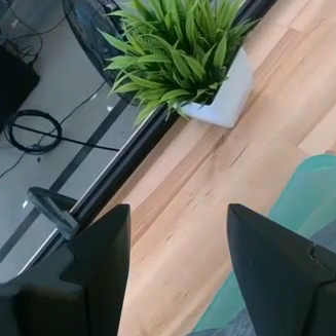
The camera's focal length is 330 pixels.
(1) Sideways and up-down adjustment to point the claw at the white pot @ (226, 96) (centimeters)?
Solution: right: 6cm, up: 1cm
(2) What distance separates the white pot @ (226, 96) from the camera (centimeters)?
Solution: 31cm
